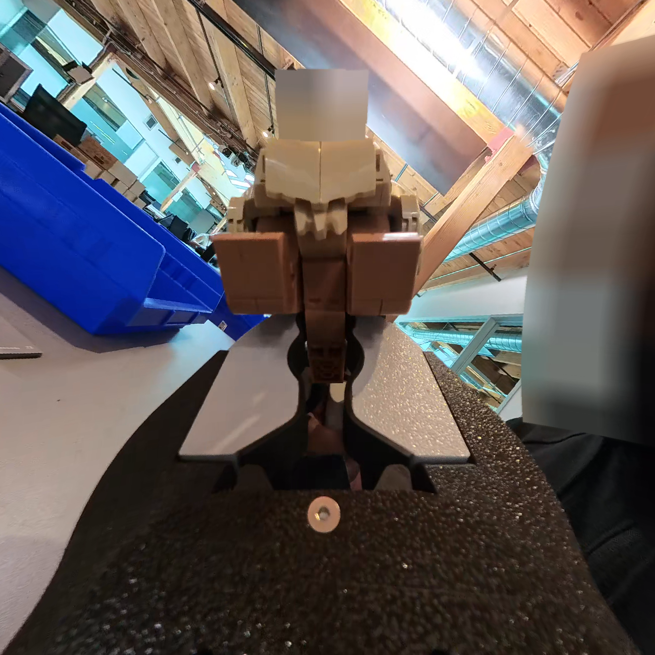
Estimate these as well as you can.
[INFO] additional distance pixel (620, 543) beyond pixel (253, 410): 109 millimeters
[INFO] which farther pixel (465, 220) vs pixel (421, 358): pixel (465, 220)
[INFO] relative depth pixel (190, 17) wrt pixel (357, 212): 3753 millimeters
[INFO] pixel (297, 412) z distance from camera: 72 millimeters
